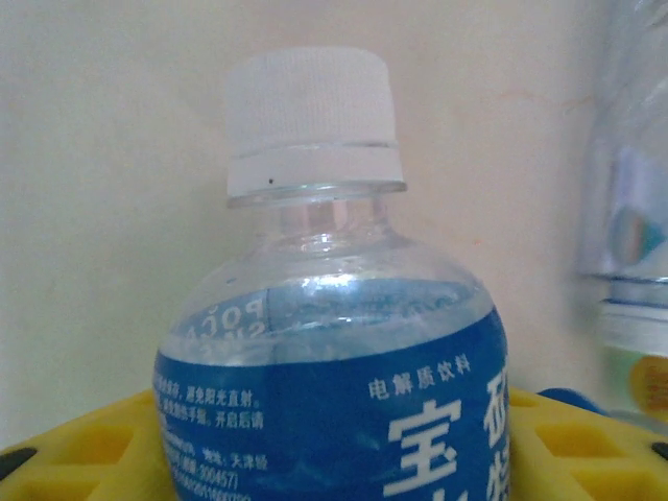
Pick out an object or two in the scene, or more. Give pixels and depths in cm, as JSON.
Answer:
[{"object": "blue-labelled bottle", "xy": [325, 346], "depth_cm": 5.5}]

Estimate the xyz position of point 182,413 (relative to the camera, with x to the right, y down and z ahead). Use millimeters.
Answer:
(-22, 23, 58)

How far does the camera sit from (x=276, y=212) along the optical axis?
74 mm

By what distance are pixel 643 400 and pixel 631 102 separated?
0.126m

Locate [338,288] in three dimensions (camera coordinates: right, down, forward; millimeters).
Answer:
(1, 6, 63)

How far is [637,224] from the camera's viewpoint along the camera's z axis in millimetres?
156

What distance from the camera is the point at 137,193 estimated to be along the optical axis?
4.93 inches

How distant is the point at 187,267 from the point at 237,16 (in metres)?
0.085

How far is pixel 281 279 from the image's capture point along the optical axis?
67 millimetres

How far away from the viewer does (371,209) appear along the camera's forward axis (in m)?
0.075

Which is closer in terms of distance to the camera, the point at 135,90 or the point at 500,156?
the point at 135,90

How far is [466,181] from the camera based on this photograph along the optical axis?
0.170 metres

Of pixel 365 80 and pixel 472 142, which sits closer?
pixel 365 80

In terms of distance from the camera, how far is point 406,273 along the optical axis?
6.7 centimetres

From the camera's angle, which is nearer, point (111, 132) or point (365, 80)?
point (365, 80)

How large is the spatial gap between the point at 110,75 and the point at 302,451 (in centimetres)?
12.3

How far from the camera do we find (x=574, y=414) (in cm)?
7.2

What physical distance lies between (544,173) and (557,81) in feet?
0.146
